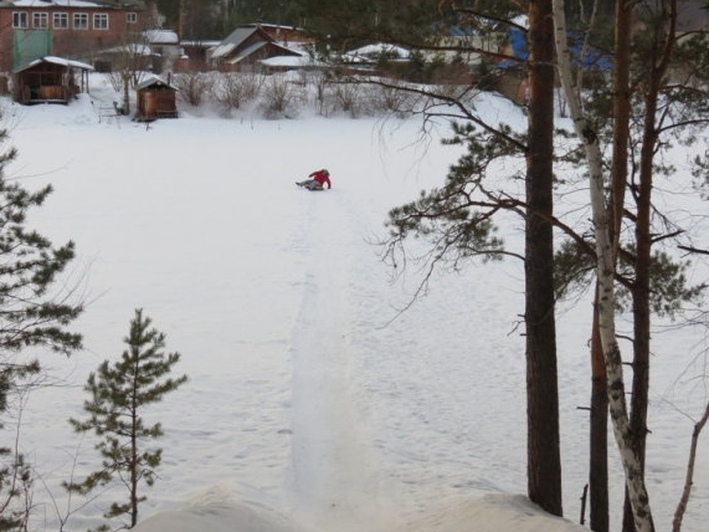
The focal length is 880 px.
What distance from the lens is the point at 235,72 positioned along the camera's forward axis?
4632 centimetres

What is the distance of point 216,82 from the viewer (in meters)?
45.6

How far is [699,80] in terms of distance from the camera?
778 centimetres

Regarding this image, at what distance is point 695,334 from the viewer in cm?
1538

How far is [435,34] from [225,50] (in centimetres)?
4876

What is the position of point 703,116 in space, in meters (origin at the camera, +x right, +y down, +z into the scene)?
(3.20, -1.38, 8.23)

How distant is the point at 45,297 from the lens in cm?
1494

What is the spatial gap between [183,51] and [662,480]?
167ft

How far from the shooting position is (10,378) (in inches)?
289

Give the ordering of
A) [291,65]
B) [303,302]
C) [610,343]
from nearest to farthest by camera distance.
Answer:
[610,343] < [303,302] < [291,65]

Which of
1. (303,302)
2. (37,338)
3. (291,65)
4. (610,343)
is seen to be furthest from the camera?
(291,65)

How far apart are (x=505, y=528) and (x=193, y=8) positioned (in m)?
57.3

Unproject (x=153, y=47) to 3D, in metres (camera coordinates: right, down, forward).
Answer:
(-12.41, -13.45, 53.45)

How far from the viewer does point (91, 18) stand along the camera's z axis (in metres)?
50.6

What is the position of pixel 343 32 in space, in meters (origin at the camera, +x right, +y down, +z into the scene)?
(-0.09, -1.90, 7.14)

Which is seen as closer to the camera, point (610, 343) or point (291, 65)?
point (610, 343)

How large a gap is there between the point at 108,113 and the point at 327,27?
127 ft

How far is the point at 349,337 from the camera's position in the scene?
14.2 metres

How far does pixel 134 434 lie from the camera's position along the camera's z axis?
23.3 ft

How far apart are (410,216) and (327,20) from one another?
1.79 metres

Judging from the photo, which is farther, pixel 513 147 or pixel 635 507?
pixel 513 147

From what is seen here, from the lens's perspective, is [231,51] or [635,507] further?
[231,51]

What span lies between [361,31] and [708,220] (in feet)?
61.1
